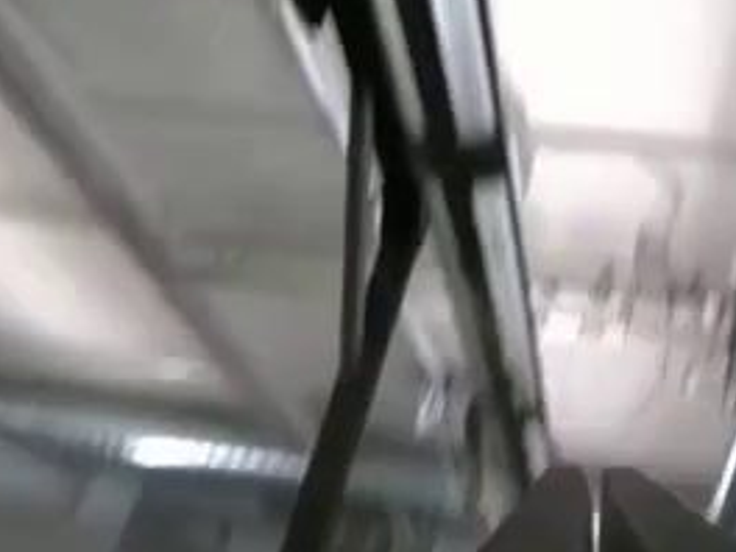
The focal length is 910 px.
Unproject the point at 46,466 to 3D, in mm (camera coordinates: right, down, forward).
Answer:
(-1821, 1108, 5455)

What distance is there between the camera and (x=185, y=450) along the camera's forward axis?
17.260ft

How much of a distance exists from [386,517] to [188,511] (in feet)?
3.86

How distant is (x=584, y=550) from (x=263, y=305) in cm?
369.0

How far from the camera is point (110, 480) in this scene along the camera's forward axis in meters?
5.50

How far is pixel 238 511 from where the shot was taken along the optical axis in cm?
546.8

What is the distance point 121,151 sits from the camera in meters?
3.05

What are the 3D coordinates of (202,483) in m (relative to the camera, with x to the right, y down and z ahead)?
(-0.976, 1.252, 5.554)

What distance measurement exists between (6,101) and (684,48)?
2015 mm

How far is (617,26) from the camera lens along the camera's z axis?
175.7cm

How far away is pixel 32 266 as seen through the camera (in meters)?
3.85

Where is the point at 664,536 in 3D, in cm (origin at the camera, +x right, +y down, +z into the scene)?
(2.7, 2.4, 7.9)

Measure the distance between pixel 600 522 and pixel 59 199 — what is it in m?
3.46

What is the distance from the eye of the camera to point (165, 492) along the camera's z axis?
551.1 centimetres

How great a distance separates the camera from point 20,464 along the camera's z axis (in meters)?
5.44

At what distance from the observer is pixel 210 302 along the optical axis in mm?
3814
